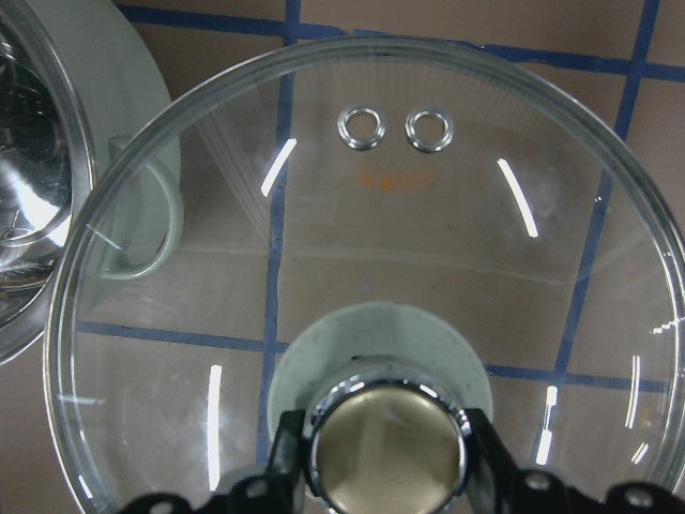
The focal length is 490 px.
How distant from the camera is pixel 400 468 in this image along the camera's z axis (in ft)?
0.434

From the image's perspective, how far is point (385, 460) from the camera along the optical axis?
132 mm

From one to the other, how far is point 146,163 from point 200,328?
8.59 inches

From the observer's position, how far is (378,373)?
0.139m

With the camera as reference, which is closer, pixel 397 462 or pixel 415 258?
pixel 397 462

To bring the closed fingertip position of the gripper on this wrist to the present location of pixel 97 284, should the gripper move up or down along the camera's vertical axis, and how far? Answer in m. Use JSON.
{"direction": "up", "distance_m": 0.048}

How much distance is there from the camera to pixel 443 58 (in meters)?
0.179

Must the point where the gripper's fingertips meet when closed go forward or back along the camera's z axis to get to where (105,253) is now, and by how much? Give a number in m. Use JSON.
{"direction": "forward", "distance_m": 0.032}

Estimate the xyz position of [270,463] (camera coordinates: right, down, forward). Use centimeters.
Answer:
(-2.0, 5.2, 12.3)

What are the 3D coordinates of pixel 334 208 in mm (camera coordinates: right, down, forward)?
(-10, -31, 342)

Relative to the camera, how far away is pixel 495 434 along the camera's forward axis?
0.135 metres

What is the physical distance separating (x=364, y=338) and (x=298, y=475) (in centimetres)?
4.6

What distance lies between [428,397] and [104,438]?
13.4 cm

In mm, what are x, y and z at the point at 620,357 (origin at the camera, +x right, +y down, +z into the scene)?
(207, 79, 376)

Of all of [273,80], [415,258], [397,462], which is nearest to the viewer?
[397,462]

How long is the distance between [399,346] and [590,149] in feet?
0.350

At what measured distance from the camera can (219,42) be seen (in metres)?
0.334

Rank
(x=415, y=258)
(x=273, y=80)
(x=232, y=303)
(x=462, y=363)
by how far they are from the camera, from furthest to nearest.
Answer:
(x=232, y=303)
(x=415, y=258)
(x=273, y=80)
(x=462, y=363)

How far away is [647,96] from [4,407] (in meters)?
0.562

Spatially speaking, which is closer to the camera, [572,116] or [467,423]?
[467,423]

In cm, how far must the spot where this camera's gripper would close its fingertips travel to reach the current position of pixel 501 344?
25.0

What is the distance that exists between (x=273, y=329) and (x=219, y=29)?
8.74 inches

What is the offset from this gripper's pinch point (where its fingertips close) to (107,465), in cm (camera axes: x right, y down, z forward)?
(-10.5, 2.3, 3.4)

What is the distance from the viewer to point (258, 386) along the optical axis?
1.180 ft

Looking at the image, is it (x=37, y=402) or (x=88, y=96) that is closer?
(x=88, y=96)

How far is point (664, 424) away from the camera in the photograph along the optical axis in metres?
0.199

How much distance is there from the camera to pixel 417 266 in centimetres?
36.0
